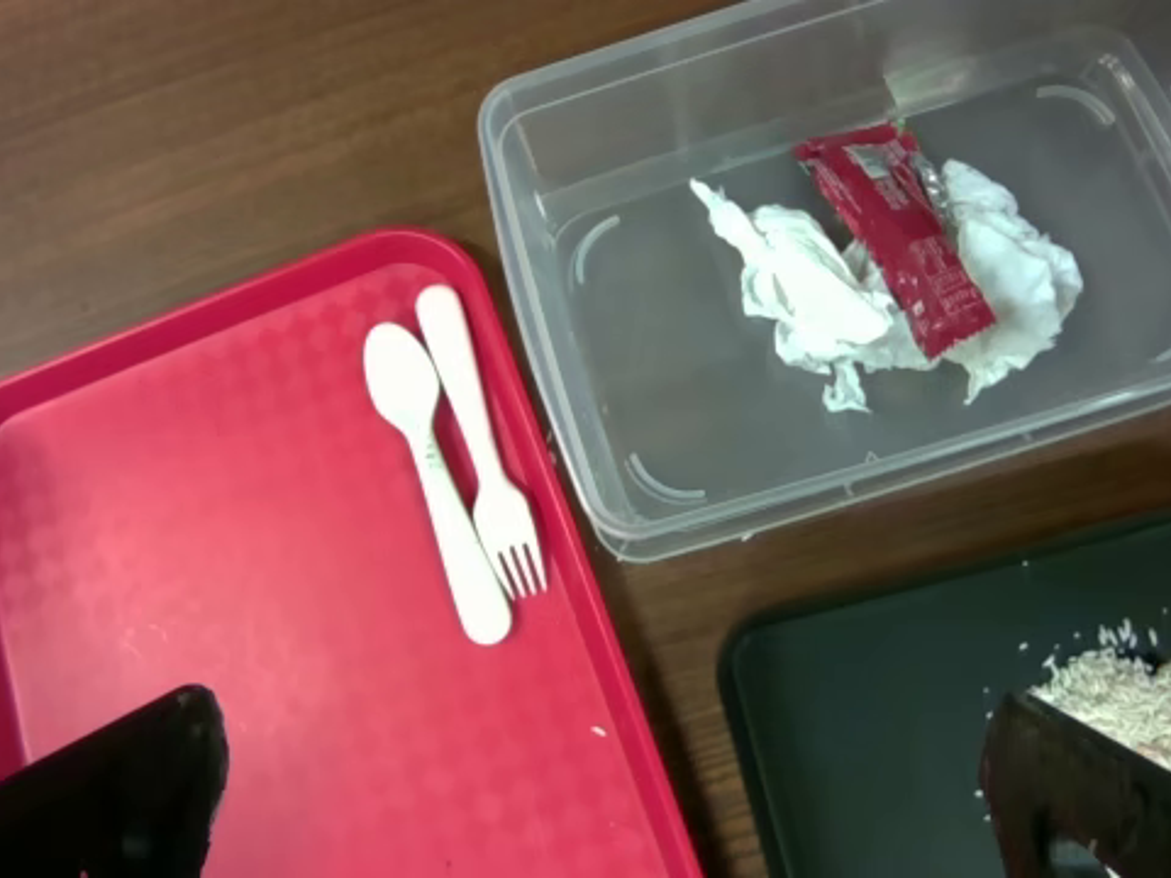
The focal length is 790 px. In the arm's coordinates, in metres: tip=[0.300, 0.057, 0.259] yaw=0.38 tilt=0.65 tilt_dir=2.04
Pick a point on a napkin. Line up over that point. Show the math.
Napkin: at (855, 281)
Spot straight below the gripper: (646, 640)
Error right in the picture ≈ 0.094 m
Error up in the picture ≈ 0.154 m
Picture right, in the arm's axes = (cos(yaw), sin(yaw)) = (cos(0.38), sin(0.38)) = (0.929, 0.371)
Picture up, in the arm's axes = (-sin(yaw), cos(yaw)) = (-0.371, 0.929)
Move = error right × picture right + error up × picture up = 0.094 × (0.929, 0.371) + 0.154 × (-0.371, 0.929) = (0.030, 0.178) m
Target = tip + move = (0.300, 0.057) + (0.030, 0.178) = (0.330, 0.235) m
Distance to move = √(0.030² + 0.178²) = 0.181 m
Lined up already (within 0.02 m)? 0.181 ≥ 0.02, so no
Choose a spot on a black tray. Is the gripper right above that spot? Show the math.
Black tray: at (879, 710)
Spot straight below the gripper: (646, 640)
Error right in the picture ≈ 0.102 m
Error up in the picture ≈ -0.029 m
Picture right, in the arm's axes = (cos(yaw), sin(yaw)) = (cos(0.38), sin(0.38)) = (0.929, 0.371)
Picture up, in the arm's axes = (-sin(yaw), cos(yaw)) = (-0.371, 0.929)
Move = error right × picture right + error up × picture up = 0.102 × (0.929, 0.371) + (-0.029) × (-0.371, 0.929) = (0.106, 0.011) m
Target = tip + move = (0.300, 0.057) + (0.106, 0.011) = (0.406, 0.068) m
Distance to move = √(0.106² + 0.011²) = 0.107 m
Lined up (within 0.02 m)? 0.107 ≥ 0.02, so no
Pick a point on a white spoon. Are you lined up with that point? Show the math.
White spoon: at (428, 464)
Spot straight below the gripper: (646, 640)
Error right in the picture ≈ -0.100 m
Error up in the picture ≈ 0.079 m
Picture right, in the arm's axes = (cos(yaw), sin(yaw)) = (cos(0.38), sin(0.38)) = (0.929, 0.371)
Picture up, in the arm's axes = (-sin(yaw), cos(yaw)) = (-0.371, 0.929)
Move = error right × picture right + error up × picture up = -0.100 × (0.929, 0.371) + 0.079 × (-0.371, 0.929) = (-0.122, 0.036) m
Target = tip + move = (0.300, 0.057) + (-0.122, 0.036) = (0.178, 0.093) m
Distance to move = √((-0.122)² + 0.036²) = 0.127 m
Lined up (within 0.02 m)? 0.127 ≥ 0.02, so no
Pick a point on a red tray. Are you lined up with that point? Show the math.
Red tray: at (247, 613)
Spot straight below the gripper: (646, 640)
Error right in the picture ≈ -0.189 m
Error up in the picture ≈ 0.011 m
Picture right, in the arm's axes = (cos(yaw), sin(yaw)) = (cos(0.38), sin(0.38)) = (0.929, 0.371)
Picture up, in the arm's axes = (-sin(yaw), cos(yaw)) = (-0.371, 0.929)
Move = error right × picture right + error up × picture up = -0.189 × (0.929, 0.371) + 0.011 × (-0.371, 0.929) = (-0.180, -0.060) m
Target = tip + move = (0.300, 0.057) + (-0.180, -0.060) = (0.120, -0.003) m
Distance to move = √((-0.180)² + (-0.060)²) = 0.190 m
Lined up (within 0.02 m)? 0.190 ≥ 0.02, so no
